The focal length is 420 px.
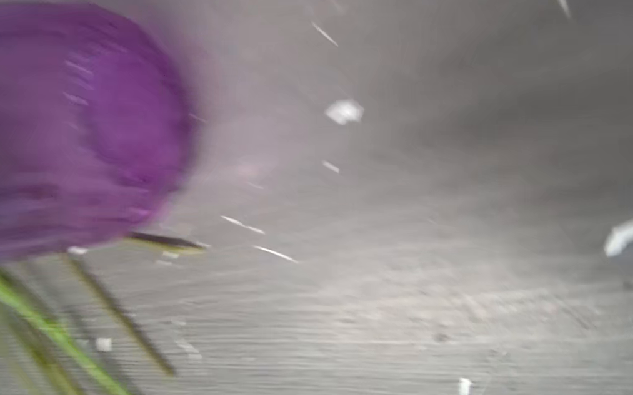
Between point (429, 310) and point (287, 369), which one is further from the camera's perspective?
point (287, 369)

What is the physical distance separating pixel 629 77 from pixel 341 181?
10.6 cm

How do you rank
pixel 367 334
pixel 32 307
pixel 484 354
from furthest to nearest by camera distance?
pixel 32 307
pixel 367 334
pixel 484 354

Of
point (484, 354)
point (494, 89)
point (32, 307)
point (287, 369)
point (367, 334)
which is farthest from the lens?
point (32, 307)

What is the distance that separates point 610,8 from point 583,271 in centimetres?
8.0

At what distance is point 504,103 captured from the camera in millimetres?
142

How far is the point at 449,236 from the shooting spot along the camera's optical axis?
0.528 feet

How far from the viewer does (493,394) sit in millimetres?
165

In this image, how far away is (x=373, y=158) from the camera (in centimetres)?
17.0

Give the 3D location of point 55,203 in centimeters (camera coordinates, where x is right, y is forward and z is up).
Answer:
(-10.4, 17.3, -0.2)

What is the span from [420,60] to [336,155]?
0.050m

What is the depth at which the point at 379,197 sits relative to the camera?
6.77 inches

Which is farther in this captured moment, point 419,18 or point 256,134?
point 256,134

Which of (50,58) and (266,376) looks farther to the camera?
(266,376)

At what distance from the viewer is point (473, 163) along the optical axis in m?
0.151

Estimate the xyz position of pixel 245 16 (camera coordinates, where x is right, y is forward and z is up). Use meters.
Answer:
(-0.031, 0.185, 0.075)

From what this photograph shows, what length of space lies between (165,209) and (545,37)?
19.5cm

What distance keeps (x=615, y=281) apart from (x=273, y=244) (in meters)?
0.138

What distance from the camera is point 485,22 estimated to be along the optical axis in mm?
140

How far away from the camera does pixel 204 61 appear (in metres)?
0.201

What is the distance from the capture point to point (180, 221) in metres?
0.231

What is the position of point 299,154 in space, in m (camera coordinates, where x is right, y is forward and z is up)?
(-0.008, 0.186, 0.018)

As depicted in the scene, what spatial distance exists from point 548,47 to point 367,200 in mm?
84
